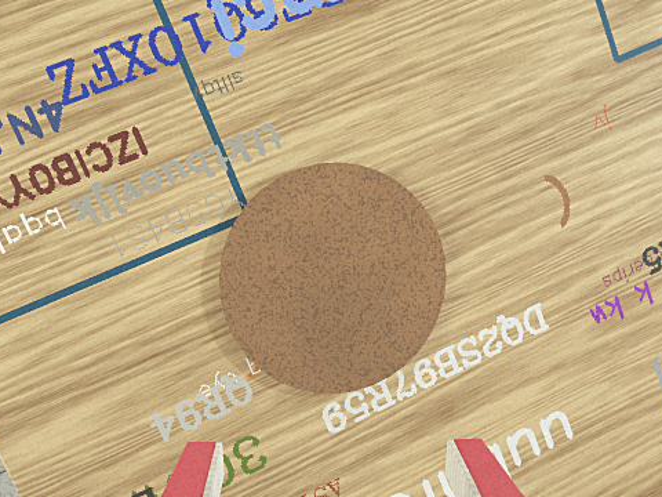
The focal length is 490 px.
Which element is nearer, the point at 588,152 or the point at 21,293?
the point at 21,293

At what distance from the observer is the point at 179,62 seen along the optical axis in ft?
0.615

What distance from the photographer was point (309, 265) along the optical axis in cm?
20.1

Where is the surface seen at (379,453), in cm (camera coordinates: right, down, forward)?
(2.1, 9.1, 21.8)

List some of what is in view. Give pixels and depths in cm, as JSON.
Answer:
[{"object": "coaster", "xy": [333, 278], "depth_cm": 20.4}]

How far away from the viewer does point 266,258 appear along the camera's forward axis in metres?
0.197

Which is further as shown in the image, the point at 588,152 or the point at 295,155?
the point at 588,152

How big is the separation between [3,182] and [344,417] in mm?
166

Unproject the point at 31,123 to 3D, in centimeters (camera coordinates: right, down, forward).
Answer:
(-11.3, -4.7, 17.6)

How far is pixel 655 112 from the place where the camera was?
23.8 centimetres

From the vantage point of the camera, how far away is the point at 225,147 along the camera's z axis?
0.635 ft

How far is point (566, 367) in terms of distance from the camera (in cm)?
23.7

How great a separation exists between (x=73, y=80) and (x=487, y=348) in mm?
206

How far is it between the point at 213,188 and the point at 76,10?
83 millimetres

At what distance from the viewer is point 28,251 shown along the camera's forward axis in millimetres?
179

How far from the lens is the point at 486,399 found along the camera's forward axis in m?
0.228
